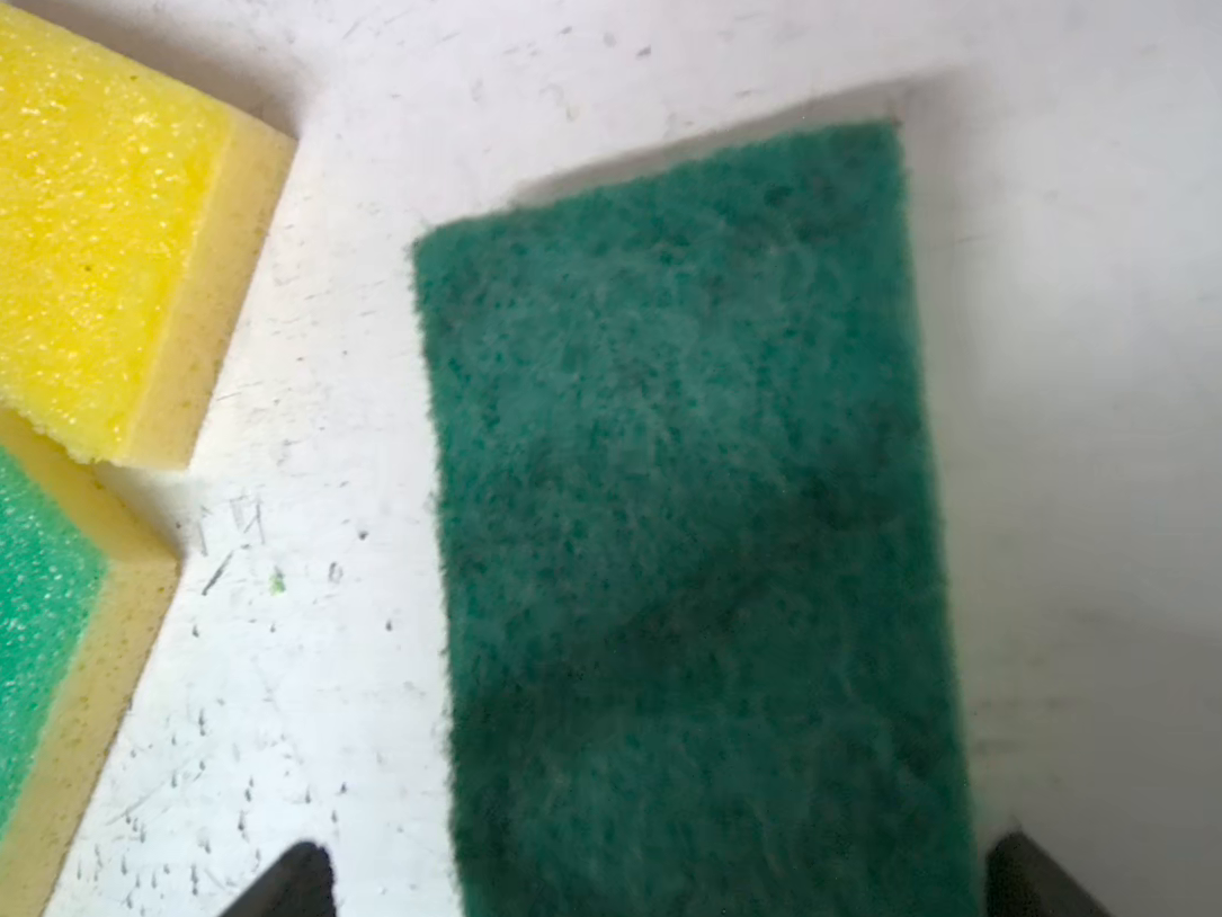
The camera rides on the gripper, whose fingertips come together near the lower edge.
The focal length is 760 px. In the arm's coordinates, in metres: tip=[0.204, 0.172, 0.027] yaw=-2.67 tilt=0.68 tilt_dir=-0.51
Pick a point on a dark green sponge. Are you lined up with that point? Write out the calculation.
Dark green sponge: pixel (694, 540)
Going straight down, the gripper lands at: (651, 876)
Gap right in the image: about 0.007 m
Gap up in the image: about 0.038 m
Image right, in the arm's axes = (cos(yaw), sin(yaw)) = (cos(-2.67), sin(-2.67)) = (-0.891, -0.454)
Image up, in the arm's axes = (-sin(yaw), cos(yaw)) = (0.454, -0.891)
Move = gap right * image right + gap up * image up = 0.007 * (-0.891, -0.454) + 0.038 * (0.454, -0.891) = (0.011, -0.037) m
New position = tip + move = (0.204, 0.172) + (0.011, -0.037) = (0.215, 0.135) m
Distance to move = sqrt(0.011^2 + (-0.037)^2) = 0.039 m
Lined up (within 0.02 m)? 0.039 >= 0.02, so no
